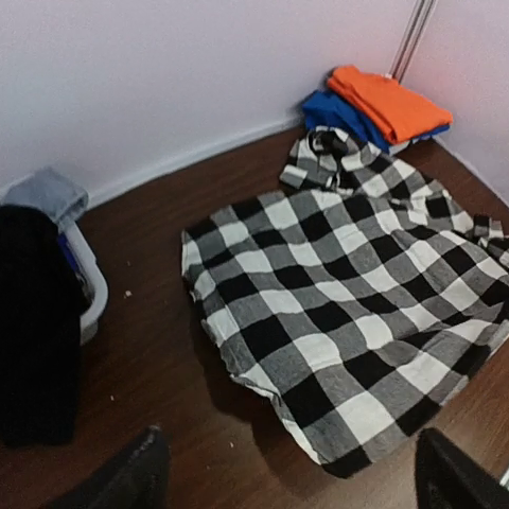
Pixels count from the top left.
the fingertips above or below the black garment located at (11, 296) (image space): below
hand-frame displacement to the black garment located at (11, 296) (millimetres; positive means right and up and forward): -282, -59, 181
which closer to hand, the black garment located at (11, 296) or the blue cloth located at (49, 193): black garment
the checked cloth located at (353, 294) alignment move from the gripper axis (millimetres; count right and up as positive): 83, -140
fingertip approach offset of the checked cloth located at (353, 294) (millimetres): 348
